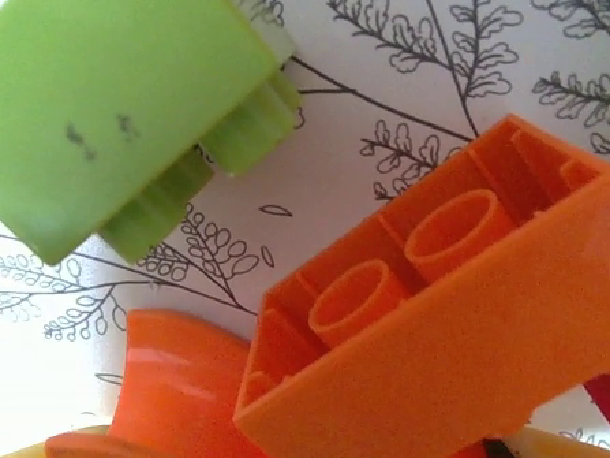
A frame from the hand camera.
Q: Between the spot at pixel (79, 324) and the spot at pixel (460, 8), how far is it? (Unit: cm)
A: about 7.9 centimeters
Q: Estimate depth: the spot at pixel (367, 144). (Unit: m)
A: about 0.079 meters
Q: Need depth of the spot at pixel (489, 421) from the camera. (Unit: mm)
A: about 58 millimeters
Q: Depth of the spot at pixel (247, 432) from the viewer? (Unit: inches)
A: about 2.4 inches
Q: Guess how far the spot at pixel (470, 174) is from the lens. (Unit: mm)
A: about 75 millimeters
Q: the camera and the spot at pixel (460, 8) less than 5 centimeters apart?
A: nope
